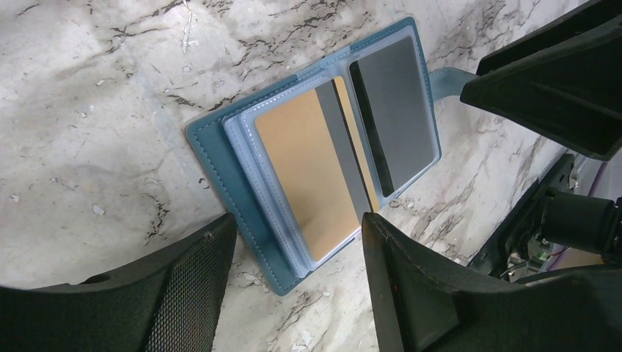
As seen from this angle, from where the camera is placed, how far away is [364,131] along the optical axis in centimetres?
18.1

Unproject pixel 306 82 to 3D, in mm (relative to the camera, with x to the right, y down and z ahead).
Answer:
(-4, -47, 154)

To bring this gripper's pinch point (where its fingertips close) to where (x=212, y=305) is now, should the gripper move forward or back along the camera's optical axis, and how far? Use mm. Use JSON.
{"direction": "back", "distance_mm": 36}

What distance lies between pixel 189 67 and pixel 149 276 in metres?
0.089

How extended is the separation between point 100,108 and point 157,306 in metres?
0.080

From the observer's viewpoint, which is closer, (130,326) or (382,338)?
(130,326)

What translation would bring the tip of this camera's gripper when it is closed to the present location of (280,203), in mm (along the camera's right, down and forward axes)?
(-9, -7, 6)

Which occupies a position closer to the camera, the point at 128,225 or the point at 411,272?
the point at 411,272

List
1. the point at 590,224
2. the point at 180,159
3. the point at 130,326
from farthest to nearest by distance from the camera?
the point at 590,224 > the point at 180,159 > the point at 130,326

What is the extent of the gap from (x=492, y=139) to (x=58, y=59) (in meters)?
0.316

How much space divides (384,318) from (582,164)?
52.6 cm

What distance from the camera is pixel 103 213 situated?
0.394 feet

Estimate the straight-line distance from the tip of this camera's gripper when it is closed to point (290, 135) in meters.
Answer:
0.040

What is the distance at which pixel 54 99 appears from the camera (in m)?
0.106

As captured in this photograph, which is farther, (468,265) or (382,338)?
(468,265)

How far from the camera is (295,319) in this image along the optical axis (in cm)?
18.7

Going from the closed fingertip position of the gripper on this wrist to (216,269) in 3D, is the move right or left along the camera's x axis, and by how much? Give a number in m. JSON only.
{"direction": "left", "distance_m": 0.029}

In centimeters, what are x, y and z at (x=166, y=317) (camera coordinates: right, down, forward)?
(-3.7, 3.4, 7.8)

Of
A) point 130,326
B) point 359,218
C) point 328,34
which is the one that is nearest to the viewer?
point 130,326

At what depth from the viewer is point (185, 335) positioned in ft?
0.294

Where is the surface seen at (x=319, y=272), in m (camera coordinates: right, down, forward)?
(0.003, 0.056, 0.192)

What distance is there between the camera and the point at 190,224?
14.0 centimetres

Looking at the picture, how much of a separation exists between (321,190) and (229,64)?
0.247 ft

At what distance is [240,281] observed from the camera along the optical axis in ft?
0.527

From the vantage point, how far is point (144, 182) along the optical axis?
0.416 ft

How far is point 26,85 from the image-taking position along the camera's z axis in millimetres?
102

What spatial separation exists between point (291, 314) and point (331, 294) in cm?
3.0
